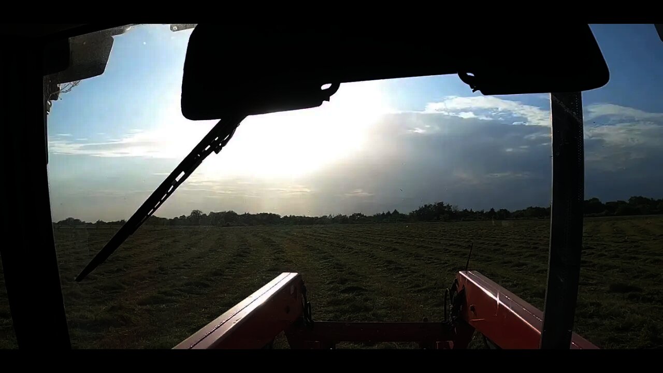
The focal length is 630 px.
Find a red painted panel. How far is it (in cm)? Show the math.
Pixel: (504, 314)
Opposite edges: (456, 276), (596, 347)
Apparent size = √((596 - 456)² + (347 - 276)²) = 157 px
Actual size ≈ 52.6 cm
Distance = focal length · actual size / apparent size = 630 · 52.6 / 157 = 211.1 cm
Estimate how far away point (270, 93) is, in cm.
103.4
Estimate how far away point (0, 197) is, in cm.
119.3
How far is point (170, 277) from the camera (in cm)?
225.2
